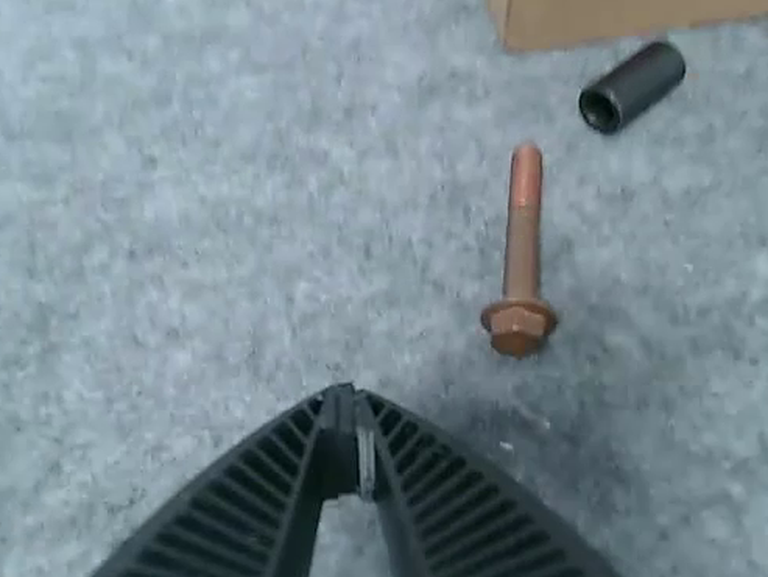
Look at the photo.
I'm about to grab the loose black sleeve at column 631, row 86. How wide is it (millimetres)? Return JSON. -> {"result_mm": 17}
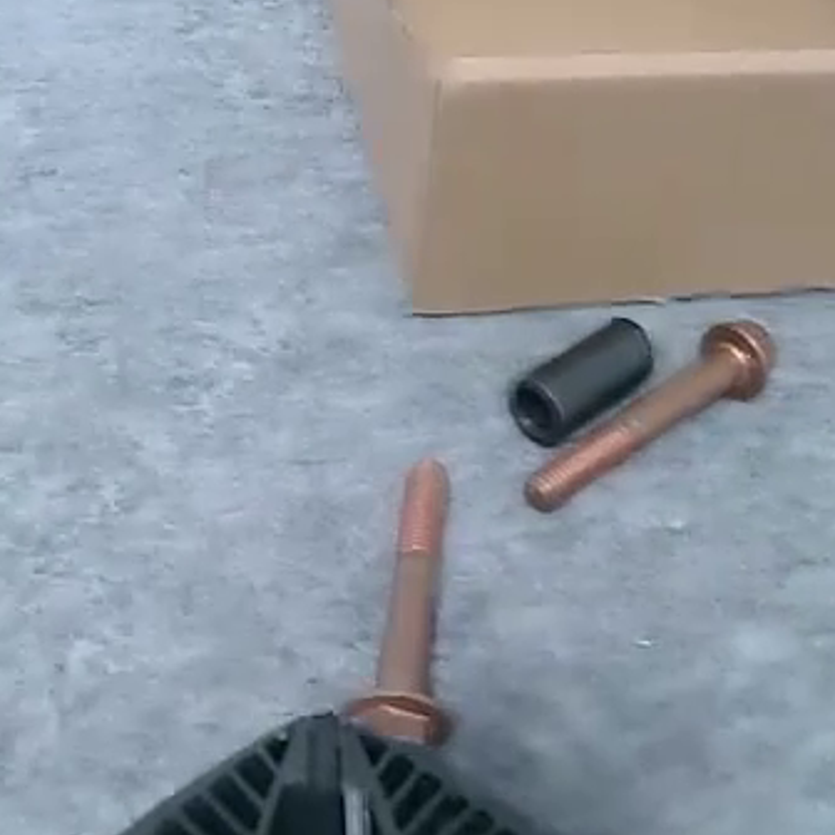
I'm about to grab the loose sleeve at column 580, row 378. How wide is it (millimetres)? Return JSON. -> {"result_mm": 18}
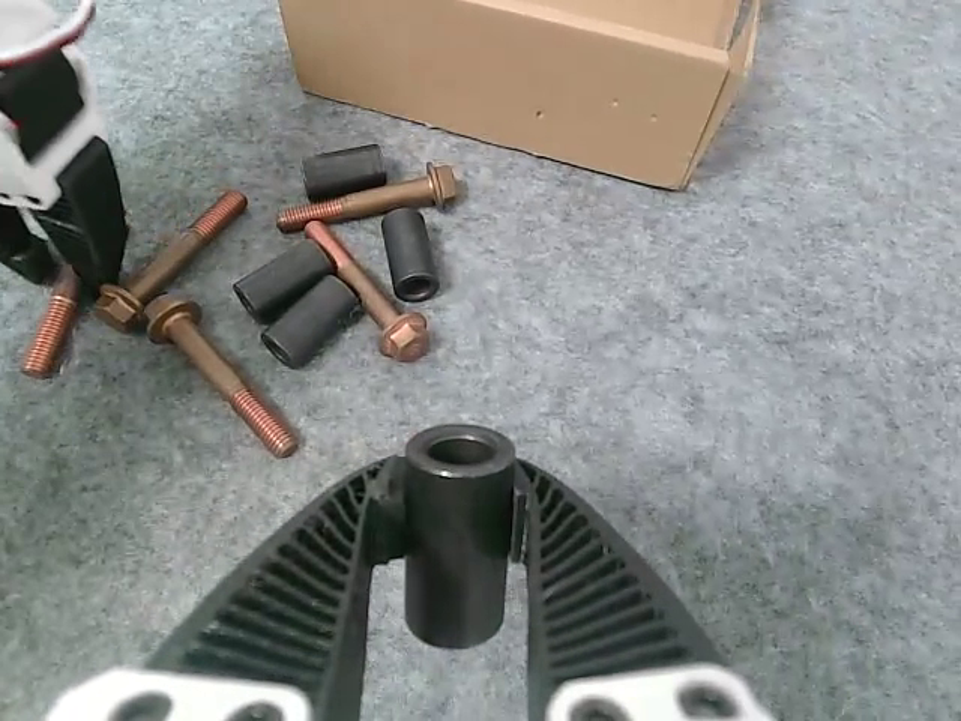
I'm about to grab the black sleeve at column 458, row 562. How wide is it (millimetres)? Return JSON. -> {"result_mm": 19}
